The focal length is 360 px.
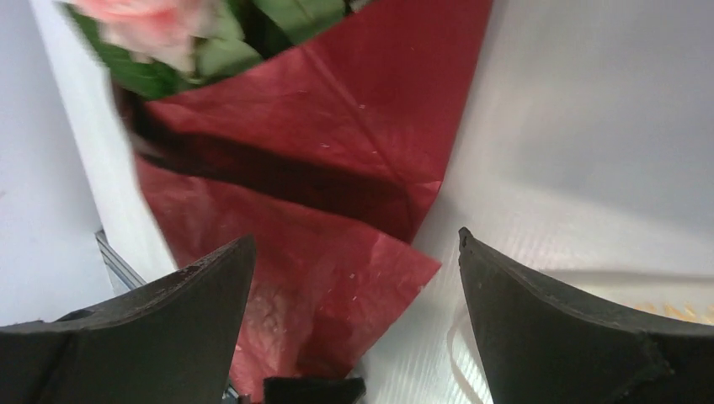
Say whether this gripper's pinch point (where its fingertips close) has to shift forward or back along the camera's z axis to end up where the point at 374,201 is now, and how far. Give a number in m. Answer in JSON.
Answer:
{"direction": "forward", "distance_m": 0.050}

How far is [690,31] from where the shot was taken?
0.112 meters

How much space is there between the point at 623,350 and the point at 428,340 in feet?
0.611

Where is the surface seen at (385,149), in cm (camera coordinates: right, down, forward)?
(1.2, -2.5, 17.4)

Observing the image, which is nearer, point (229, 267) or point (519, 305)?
point (519, 305)

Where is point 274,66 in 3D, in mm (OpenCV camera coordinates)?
(-36, -57, 153)

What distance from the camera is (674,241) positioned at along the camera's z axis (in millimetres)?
132

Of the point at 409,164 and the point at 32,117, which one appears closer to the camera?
the point at 409,164

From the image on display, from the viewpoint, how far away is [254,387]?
0.268 m

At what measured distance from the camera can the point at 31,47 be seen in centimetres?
56.0

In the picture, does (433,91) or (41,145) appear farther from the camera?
(41,145)

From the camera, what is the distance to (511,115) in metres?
0.154

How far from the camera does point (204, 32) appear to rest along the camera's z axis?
0.148 meters

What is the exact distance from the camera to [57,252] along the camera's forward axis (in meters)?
0.687

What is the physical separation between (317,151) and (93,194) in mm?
718

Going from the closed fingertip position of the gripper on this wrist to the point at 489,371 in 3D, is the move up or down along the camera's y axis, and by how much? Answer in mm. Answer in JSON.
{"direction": "down", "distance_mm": 38}

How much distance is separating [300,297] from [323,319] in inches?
0.84

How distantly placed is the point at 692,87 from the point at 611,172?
0.115 feet

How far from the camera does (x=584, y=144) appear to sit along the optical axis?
0.460ft

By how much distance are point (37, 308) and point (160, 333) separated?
2.838 ft

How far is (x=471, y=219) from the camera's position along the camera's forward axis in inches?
7.19

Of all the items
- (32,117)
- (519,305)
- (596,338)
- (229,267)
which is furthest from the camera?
(32,117)

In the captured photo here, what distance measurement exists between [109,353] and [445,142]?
14.8cm

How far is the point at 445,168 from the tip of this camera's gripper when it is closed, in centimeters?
6.3

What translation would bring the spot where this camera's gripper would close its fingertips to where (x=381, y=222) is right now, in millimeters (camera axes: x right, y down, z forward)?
(14, -5, 56)

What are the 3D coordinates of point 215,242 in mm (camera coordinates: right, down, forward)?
(-88, 25, 219)

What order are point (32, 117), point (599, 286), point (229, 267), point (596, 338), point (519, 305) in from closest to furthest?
point (596, 338)
point (519, 305)
point (229, 267)
point (599, 286)
point (32, 117)
